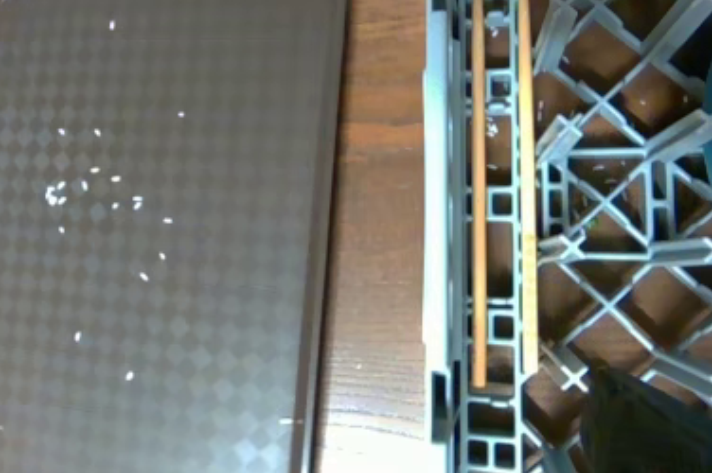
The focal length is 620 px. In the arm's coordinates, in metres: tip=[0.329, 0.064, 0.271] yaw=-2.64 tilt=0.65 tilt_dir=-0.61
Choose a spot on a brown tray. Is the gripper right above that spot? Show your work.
Brown tray: at (131, 231)
Spot straight below the gripper: (422, 323)
Gap right in the image ≈ -0.193 m
Gap up in the image ≈ 0.057 m
Image right, in the arm's axes = (cos(yaw), sin(yaw)) = (cos(-2.64), sin(-2.64)) = (-0.877, -0.481)
Image up, in the arm's axes = (-sin(yaw), cos(yaw)) = (0.481, -0.877)
Move = gap right × image right + gap up × image up = -0.193 × (-0.877, -0.481) + 0.057 × (0.481, -0.877) = (0.197, 0.043) m
Target = tip + move = (0.329, 0.064) + (0.197, 0.043) = (0.526, 0.107) m
Distance to move = √(0.197² + 0.043²) = 0.202 m
Lined up (within 0.02 m)? 0.202 ≥ 0.02, so no
